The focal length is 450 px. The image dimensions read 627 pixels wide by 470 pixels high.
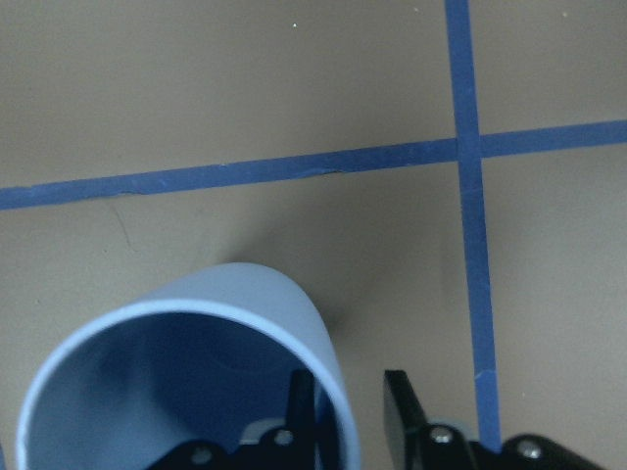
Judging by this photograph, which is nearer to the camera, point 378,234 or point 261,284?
point 261,284

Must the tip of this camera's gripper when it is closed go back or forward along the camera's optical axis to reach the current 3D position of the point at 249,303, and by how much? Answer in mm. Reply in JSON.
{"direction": "back", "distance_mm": 25}

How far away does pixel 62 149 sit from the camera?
7.90 inches

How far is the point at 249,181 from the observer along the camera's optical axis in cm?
19.9

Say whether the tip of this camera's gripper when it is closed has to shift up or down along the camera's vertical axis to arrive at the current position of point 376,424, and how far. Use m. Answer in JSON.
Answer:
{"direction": "down", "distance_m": 0.029}

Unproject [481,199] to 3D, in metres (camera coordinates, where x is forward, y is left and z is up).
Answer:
(0.197, -0.070, 0.014)

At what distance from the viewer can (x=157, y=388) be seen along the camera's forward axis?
0.549 feet

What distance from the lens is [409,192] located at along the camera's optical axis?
0.198 meters

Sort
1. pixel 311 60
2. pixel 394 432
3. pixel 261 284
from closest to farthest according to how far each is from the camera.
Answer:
pixel 394 432
pixel 261 284
pixel 311 60

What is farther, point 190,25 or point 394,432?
point 190,25

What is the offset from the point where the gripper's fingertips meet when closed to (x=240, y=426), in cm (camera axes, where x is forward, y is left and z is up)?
(1.9, 4.2, -1.7)

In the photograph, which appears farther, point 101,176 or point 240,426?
point 101,176

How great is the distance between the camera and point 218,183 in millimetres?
200

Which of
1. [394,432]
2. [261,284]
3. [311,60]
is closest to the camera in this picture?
[394,432]

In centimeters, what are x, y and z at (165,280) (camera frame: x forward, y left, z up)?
(20.5, 7.0, -2.2)

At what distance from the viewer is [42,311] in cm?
20.9

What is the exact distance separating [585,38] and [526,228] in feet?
0.271

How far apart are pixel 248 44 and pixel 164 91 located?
4.2 centimetres

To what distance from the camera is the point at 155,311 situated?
126mm

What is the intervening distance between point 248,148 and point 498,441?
17.5cm

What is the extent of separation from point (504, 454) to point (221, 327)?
13.0cm

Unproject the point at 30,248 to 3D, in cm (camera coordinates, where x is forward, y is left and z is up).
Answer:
(20.6, 13.2, -0.7)

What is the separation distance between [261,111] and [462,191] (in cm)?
9.4

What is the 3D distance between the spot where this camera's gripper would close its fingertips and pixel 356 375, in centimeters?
4.8

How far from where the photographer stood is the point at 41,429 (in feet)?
0.369

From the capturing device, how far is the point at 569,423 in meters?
0.206
